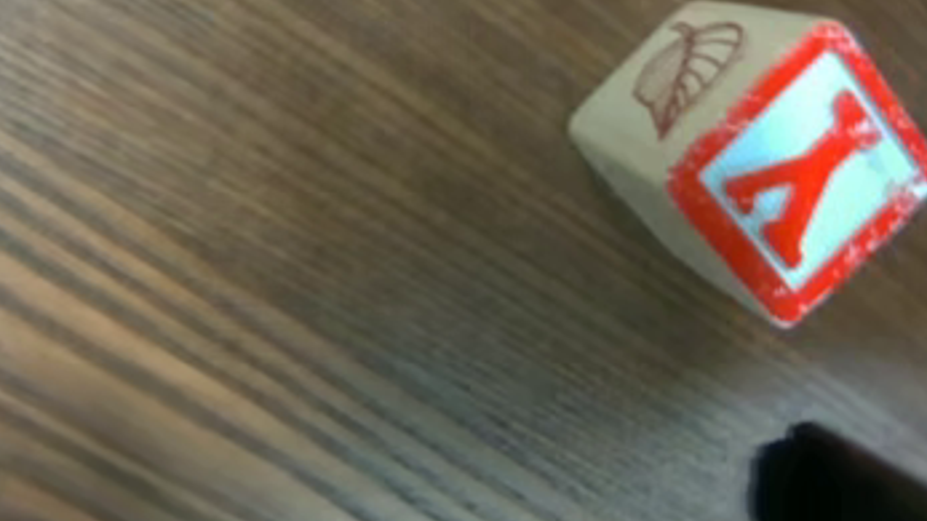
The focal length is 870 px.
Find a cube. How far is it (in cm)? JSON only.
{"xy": [744, 132], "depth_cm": 10.1}
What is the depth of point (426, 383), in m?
0.138
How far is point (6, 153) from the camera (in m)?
0.118
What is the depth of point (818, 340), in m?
0.149
